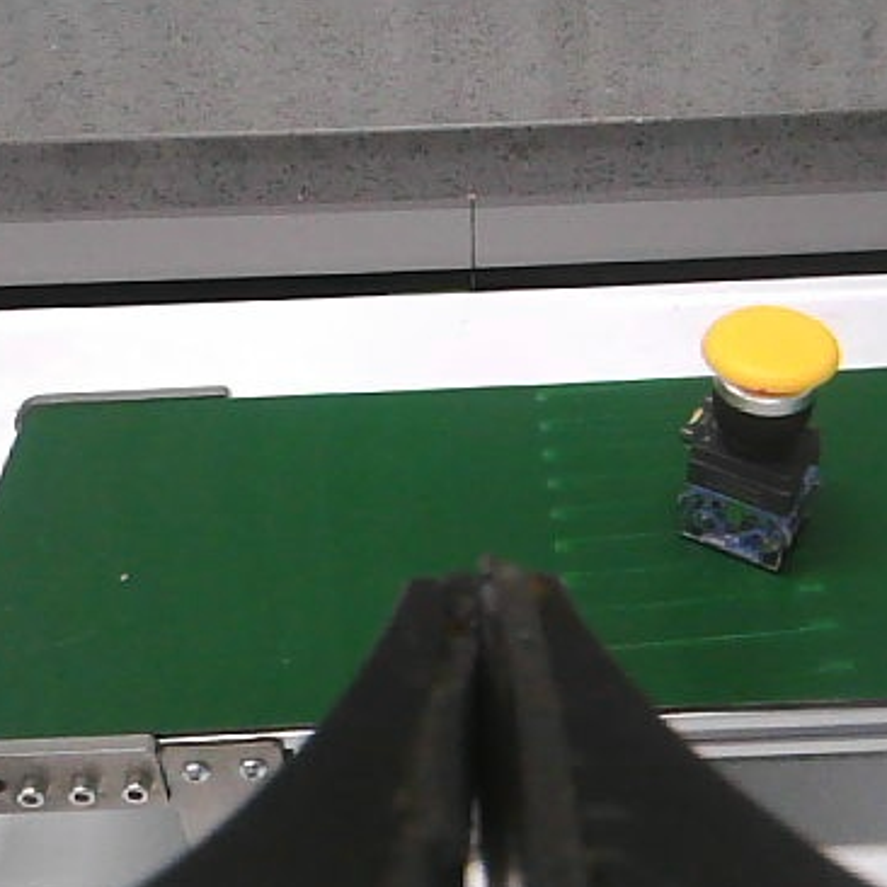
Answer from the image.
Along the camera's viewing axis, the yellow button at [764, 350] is 0.355 meters out.
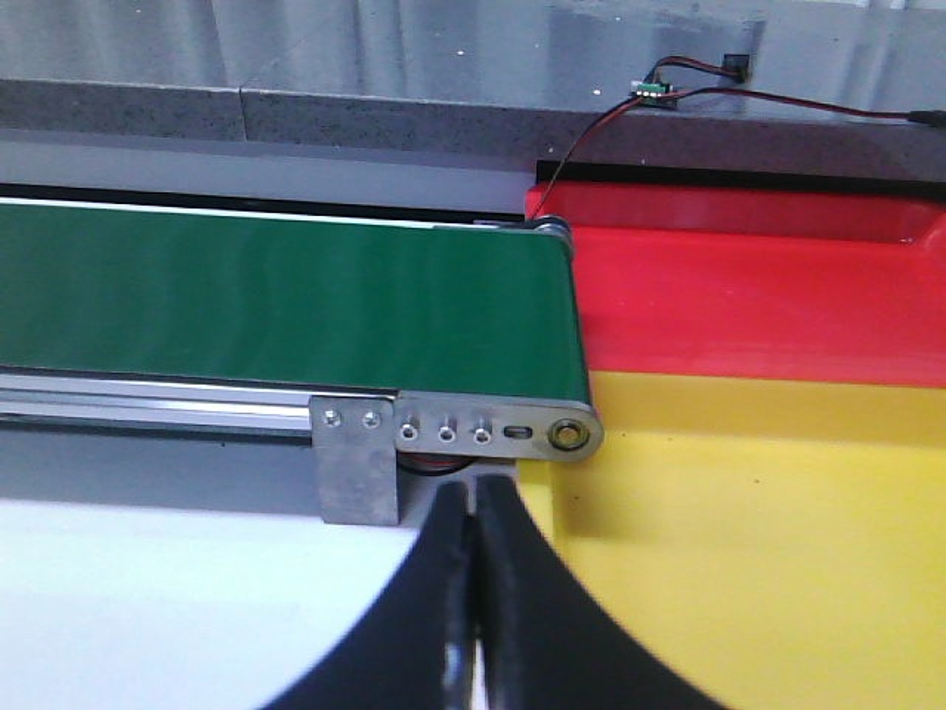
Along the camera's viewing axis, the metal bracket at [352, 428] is 0.292 meters out.
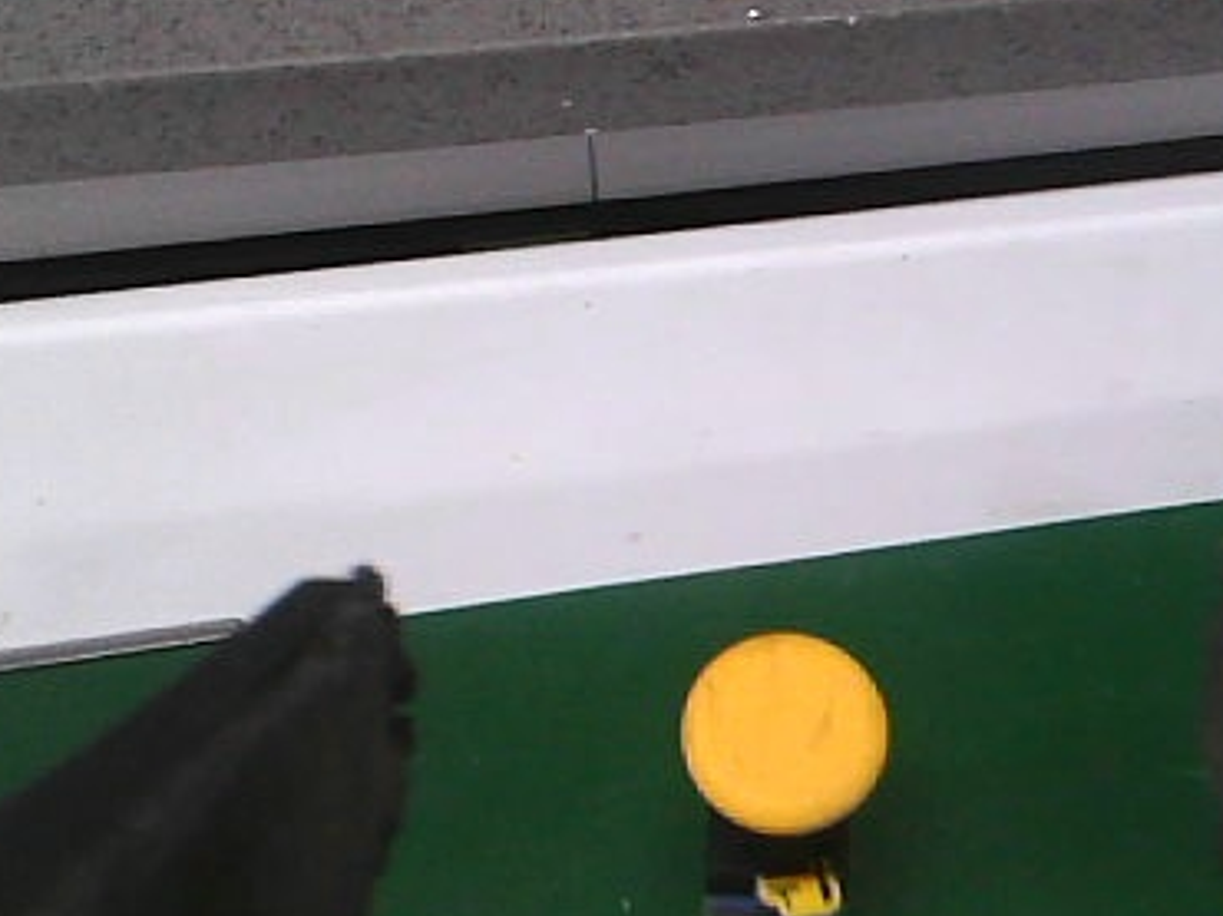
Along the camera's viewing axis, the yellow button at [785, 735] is 0.307 meters out.
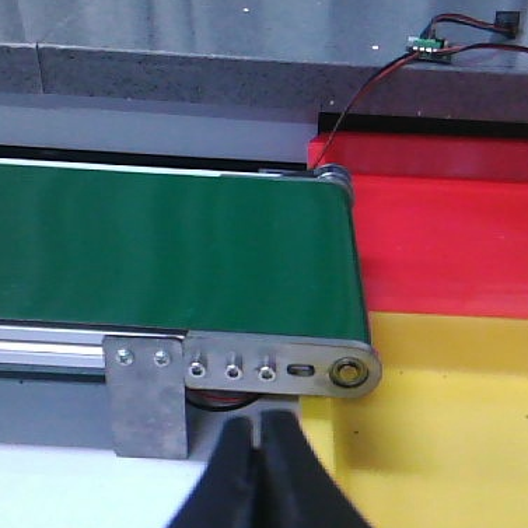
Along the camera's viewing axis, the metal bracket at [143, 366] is 0.291 meters out.
